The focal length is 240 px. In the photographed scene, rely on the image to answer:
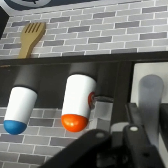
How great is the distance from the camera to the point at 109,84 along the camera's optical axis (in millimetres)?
260

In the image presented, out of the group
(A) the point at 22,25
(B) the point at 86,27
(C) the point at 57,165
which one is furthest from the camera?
(A) the point at 22,25

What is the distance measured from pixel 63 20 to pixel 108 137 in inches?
14.61

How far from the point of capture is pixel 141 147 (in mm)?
101

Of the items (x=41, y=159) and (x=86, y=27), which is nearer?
(x=41, y=159)

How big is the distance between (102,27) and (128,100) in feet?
0.786

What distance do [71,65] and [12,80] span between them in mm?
99

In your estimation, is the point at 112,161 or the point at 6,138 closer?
the point at 112,161

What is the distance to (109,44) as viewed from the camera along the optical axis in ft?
1.277

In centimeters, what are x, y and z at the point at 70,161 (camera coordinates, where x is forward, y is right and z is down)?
(10.0, -0.5, 3.2)

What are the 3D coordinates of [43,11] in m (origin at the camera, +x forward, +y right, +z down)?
(0.485, -0.080, -0.144)

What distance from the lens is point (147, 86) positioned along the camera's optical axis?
17.5 centimetres

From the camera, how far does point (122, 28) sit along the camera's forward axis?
1.296 ft

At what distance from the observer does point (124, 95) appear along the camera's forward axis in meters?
0.203

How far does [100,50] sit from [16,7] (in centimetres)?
21.2

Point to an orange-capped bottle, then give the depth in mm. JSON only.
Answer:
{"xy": [78, 99], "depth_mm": 243}

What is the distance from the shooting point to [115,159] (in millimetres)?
120

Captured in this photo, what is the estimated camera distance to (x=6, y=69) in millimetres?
279

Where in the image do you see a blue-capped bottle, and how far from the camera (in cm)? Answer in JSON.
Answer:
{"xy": [20, 109], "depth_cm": 30.4}
